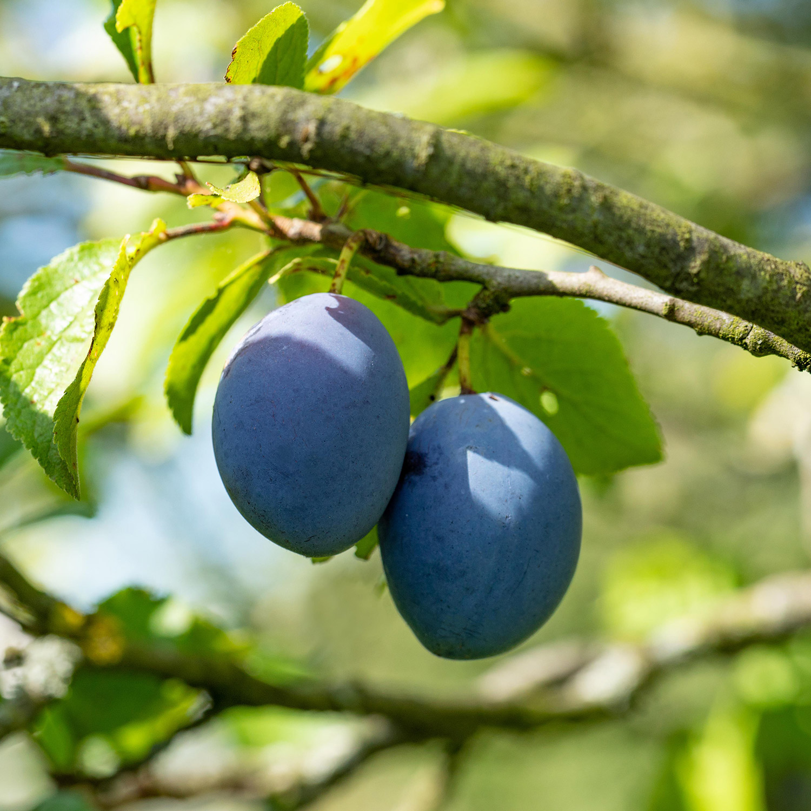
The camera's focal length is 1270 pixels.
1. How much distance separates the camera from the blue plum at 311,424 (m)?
approx. 0.182m
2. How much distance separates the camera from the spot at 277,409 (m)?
approx. 0.183m
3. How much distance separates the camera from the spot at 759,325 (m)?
approx. 0.178m
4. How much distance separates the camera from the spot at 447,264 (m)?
approx. 0.194m
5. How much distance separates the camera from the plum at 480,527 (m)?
approx. 0.192m
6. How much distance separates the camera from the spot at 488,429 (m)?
approx. 0.198m
